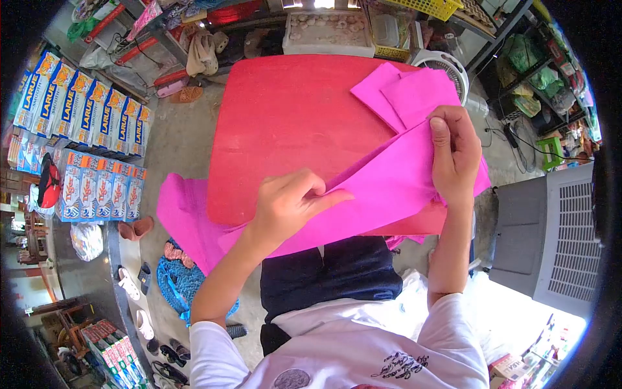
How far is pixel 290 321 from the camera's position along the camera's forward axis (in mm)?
428

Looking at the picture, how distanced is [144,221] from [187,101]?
753 mm

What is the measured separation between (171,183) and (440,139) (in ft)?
2.939

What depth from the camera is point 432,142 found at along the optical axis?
0.623 ft

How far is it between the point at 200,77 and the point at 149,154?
1.878ft

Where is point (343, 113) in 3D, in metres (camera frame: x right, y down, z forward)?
(0.082, -0.173, 0.390)

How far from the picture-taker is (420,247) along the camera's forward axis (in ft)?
2.681

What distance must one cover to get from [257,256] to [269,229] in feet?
0.184

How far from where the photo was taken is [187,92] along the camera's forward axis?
941 millimetres

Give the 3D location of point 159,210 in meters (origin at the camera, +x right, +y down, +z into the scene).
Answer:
(-0.588, 0.062, 0.655)

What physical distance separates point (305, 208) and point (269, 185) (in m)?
0.055

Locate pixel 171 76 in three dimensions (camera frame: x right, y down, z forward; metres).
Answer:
(-0.877, -0.788, 0.926)

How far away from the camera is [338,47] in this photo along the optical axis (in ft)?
2.309

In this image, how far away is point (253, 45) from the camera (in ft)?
2.506

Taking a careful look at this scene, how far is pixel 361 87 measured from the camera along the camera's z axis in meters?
0.386

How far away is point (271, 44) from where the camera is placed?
74.7 cm

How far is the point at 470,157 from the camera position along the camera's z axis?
0.151 meters
